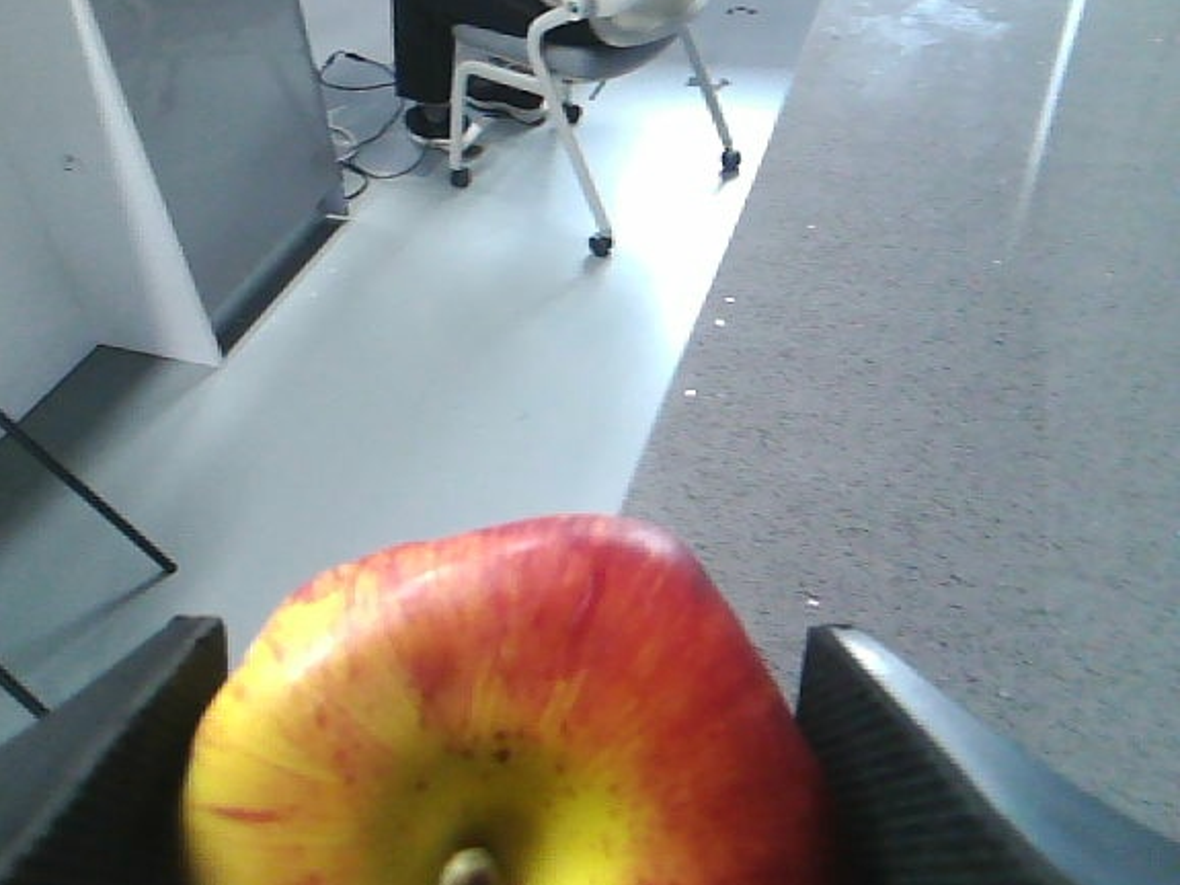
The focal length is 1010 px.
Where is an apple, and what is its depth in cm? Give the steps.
Location: (503, 744)
Edges: (195, 740), (803, 740)
Size in pixels = 803 − 195 = 608 px
Real size ≈ 6.0 cm
Distance = focal length × real size / size in pixels = 1010 × 6.0 / 608 = 10.0 cm
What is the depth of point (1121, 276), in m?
0.801
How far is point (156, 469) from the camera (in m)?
2.012
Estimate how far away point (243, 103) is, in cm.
214.2
